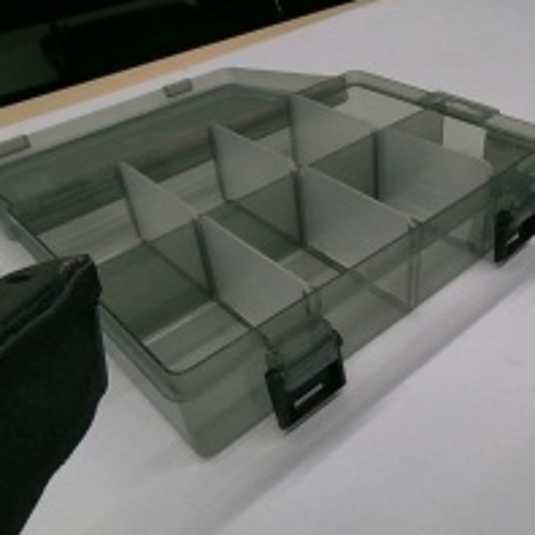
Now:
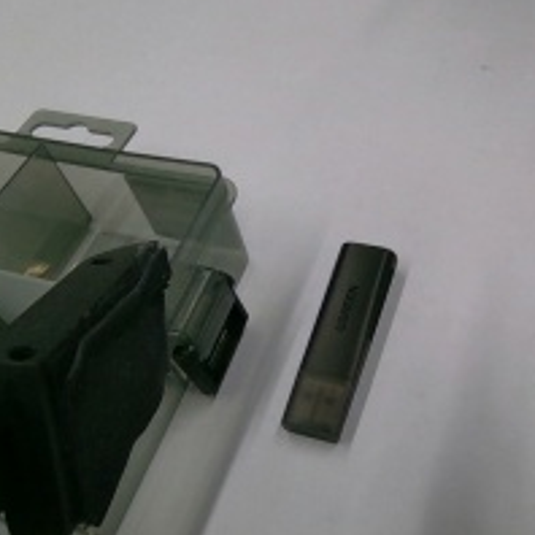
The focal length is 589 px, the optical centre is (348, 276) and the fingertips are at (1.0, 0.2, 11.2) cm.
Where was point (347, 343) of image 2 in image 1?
out of view
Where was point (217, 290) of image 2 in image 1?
[533, 194]
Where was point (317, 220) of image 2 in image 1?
out of view
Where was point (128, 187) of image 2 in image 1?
[484, 140]
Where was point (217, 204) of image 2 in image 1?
out of view
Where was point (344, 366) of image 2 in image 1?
out of view
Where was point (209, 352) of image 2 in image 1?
[505, 239]
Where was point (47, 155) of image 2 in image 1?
[441, 109]
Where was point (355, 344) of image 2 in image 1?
out of view
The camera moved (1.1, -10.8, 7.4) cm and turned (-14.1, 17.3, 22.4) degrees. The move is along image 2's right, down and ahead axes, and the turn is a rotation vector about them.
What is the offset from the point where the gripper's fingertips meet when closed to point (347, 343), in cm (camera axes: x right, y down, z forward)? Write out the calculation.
Same point in image 1: out of view, so can't triangulate
Depth by eye ≈ 16.8 cm
Right of the camera = (x − centre x) × depth ÷ focal length = (347 − 348) × 16.8 ÷ 589 = 0.0 cm
Down from the camera = (y − centre y) × depth ÷ focal length = (343 − 276) × 16.8 ÷ 589 = 1.9 cm
Offset = (right, down, depth) − fingertips = (0.0, 1.9, 16.8) − (1.0, 0.2, 11.2) = (-1.0, 1.7, 5.6) cm
If I closed now, would that point be between the fingertips? no
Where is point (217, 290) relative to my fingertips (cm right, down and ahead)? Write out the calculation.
Same point in image 1: (533, 194)
Lens distortion: small
Corrected for the turn = (533, 194) rotated by (14.1, -17.3, -22.4) degrees = (284, 13)
Shift in y = 13 − 290 = -277 px
Pixels from centre = 13 − 276 = -263 px
Depth = (focal length × move down − pixels from centre × move ahead) ÷ shift = (589 × (-10.8) − (-263) × 7.4) ÷ (-277) = (-6361.2 − (-1946.2)) ÷ (-277) = -4415 ÷ (-277) = 15.9 cm
Right of the camera = (x − centre x) × depth ÷ focal length = (217 − 348) × 15.9 ÷ 589 = -3.5 cm
Down from the camera = (y − centre y) × depth ÷ focal length = (290 − 276) × 15.9 ÷ 589 = 0.4 cm
Offset = (right, down, depth) − fingertips = (-3.5, 0.4, 15.9) − (1.0, 0.2, 11.2) = (-4.5, 0.2, 4.7) cm
If I closed now, would that point be between the fingertips? no
